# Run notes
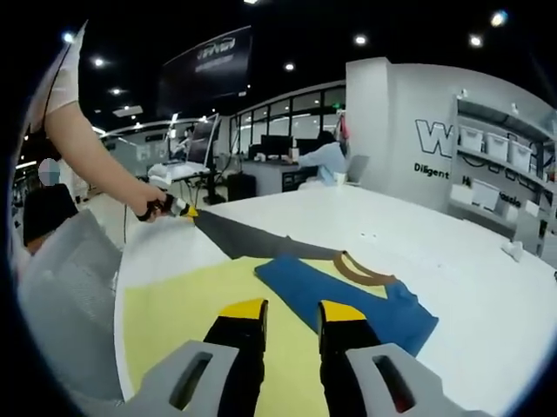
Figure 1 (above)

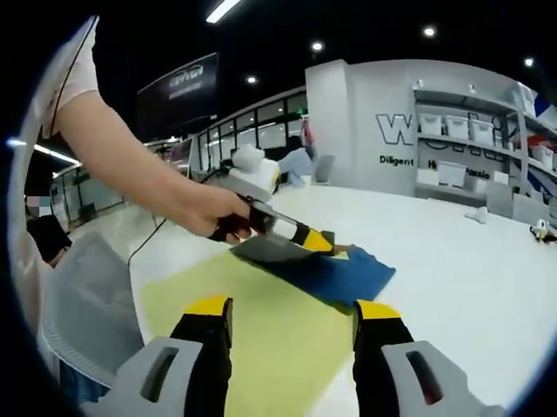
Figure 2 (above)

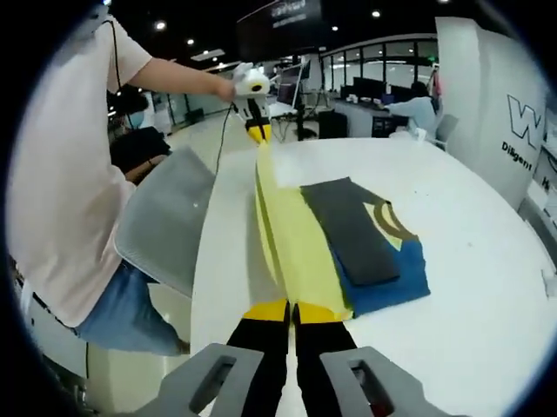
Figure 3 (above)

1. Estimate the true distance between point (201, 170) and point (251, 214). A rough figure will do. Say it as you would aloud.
Twenty-seven centimetres
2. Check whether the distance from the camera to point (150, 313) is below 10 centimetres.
No
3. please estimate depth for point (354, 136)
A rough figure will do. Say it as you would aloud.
Two hundred thirty-two centimetres
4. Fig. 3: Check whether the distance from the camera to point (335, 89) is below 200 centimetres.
No
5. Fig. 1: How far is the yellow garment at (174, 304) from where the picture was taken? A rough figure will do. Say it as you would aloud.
Twenty-two centimetres
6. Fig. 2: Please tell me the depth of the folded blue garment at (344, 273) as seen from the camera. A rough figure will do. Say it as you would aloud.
Thirty-three centimetres
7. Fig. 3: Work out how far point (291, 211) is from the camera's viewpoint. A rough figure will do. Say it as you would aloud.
Forty-one centimetres
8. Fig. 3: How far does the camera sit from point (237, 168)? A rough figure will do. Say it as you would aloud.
Sixty-two centimetres
